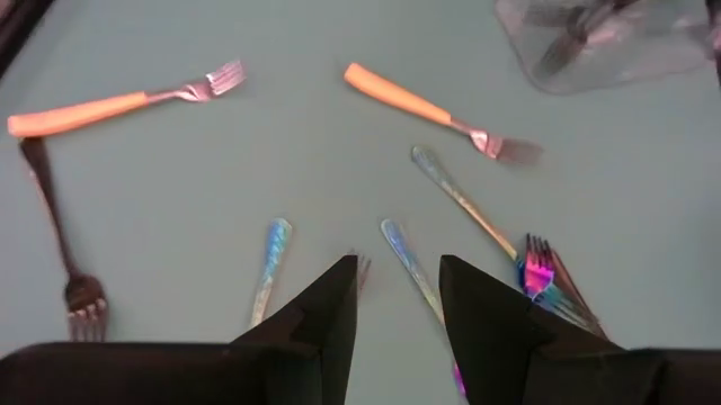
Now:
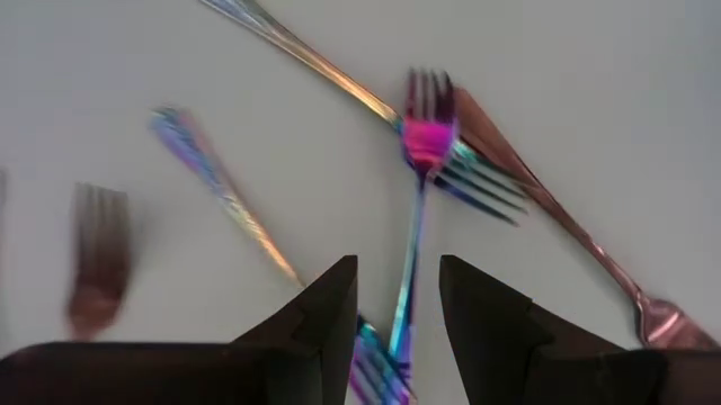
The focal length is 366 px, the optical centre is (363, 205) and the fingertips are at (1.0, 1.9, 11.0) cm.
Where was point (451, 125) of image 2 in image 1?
[549, 271]
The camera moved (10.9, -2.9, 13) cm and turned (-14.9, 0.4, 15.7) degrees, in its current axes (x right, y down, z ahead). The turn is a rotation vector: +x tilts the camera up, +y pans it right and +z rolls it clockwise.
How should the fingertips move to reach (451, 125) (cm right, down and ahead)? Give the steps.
Match in image 1: (549, 271)
Lens distortion: small
Without the rotation = (549, 271) rotated by (14.9, -0.4, -15.7) degrees = (545, 124)
Disparity in x = 545 - 451 = 94 px
Pixels from centre = 545 - 363 = 182 px
Depth = (focal length * move right - pixels from centre * move ahead) / disparity = (366 * 10.9 - 182 * 13) / 94 = (3989.4 - 2366) / 94 = 1623.4 / 94 = 17.3 cm
Right of the camera = (x - centre x) * depth / focal length = (451 - 363) * 17.3 / 366 = 4.2 cm
Down from the camera = (y - centre y) * depth / focal length = (125 - 205) * 17.3 / 366 = -3.8 cm
Offset = (right, down, depth) - fingertips = (4.2, -3.8, 17.3) - (1.0, 1.9, 11.0) = (3.2, -5.7, 6.3) cm
Is that point where the fingertips would close? no
